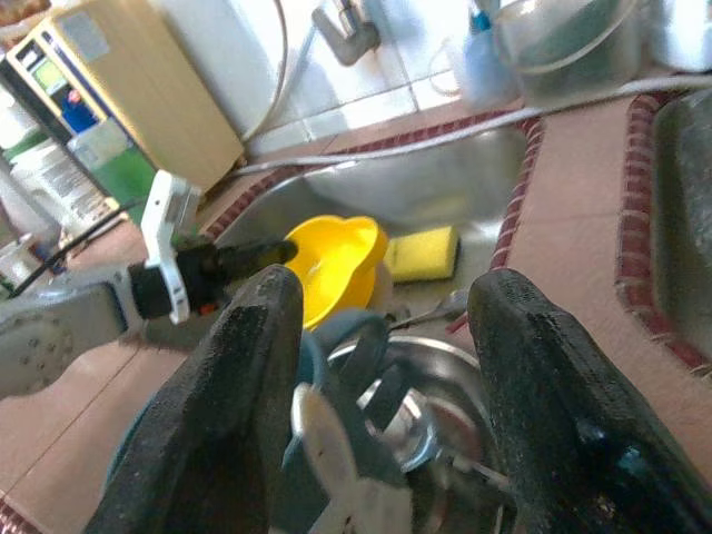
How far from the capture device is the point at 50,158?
0.750 metres

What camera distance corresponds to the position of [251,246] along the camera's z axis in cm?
38.0

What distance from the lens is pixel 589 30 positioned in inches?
13.95

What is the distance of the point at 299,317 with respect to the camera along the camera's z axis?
0.101 metres

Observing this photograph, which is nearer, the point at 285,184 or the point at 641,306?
the point at 641,306

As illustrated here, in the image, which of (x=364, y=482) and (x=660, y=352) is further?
(x=660, y=352)

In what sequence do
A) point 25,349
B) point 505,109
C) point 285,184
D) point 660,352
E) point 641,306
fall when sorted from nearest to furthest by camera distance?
point 660,352, point 641,306, point 25,349, point 505,109, point 285,184

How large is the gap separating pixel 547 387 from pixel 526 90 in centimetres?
40.5

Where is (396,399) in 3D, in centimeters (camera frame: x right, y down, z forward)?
(1.9, 6.3, 20.6)

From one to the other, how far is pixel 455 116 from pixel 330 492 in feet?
1.515

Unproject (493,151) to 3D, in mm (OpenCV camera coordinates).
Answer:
(143, -113, 464)

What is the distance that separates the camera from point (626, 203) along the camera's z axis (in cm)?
27.8

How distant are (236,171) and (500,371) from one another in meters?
0.680

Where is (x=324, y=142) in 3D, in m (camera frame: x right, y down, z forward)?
(-0.045, -0.172, 0.654)

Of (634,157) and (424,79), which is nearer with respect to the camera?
(634,157)

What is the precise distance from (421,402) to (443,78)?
0.434 metres

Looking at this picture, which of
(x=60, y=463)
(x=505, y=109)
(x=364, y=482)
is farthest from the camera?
(x=505, y=109)

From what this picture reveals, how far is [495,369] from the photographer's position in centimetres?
8.6

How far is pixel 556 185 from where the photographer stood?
32.4 centimetres

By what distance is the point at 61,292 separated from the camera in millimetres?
297

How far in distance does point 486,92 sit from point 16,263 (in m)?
0.630

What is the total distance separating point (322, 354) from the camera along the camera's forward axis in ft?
0.486

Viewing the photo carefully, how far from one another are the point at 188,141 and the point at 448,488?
0.586 metres
